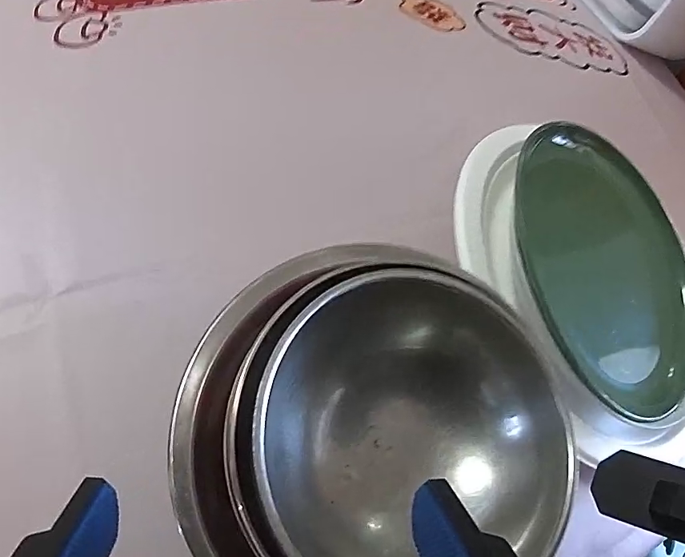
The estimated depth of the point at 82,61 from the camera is 26 centimetres.
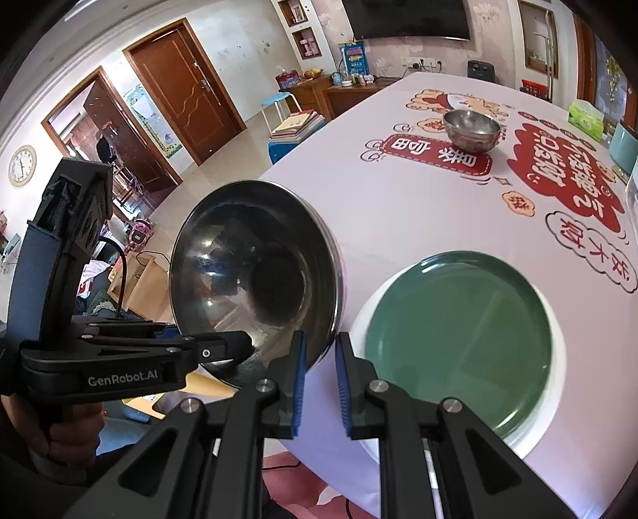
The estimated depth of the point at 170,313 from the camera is 136 centimetres.
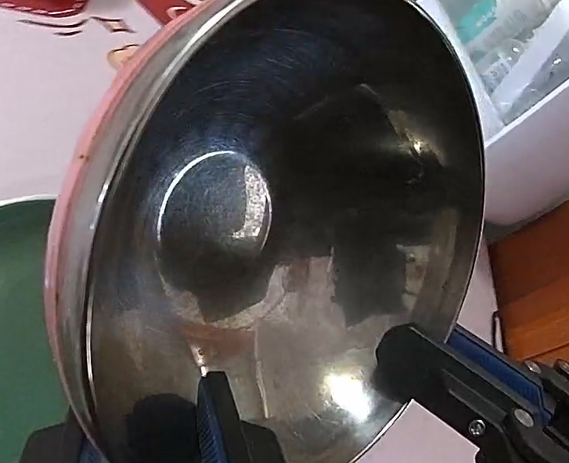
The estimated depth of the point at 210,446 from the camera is 9 centimetres.
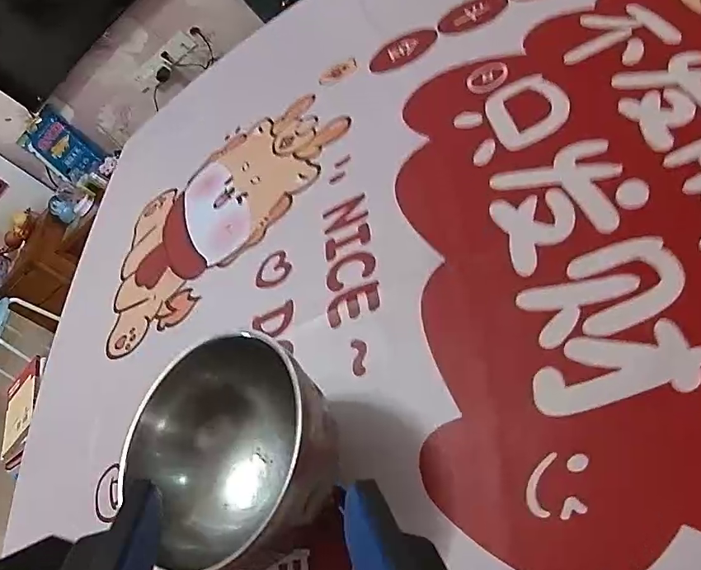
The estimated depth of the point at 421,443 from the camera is 21 centimetres.
